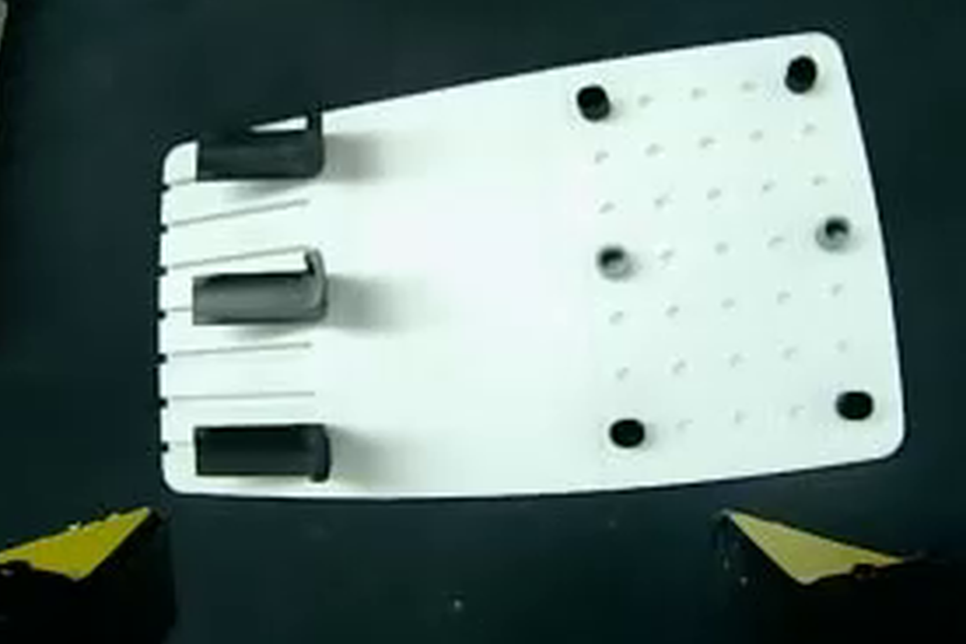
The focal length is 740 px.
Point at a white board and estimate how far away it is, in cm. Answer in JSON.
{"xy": [477, 355], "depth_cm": 27.0}
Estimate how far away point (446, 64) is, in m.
0.30
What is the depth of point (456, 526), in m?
0.27
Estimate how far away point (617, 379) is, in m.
0.25
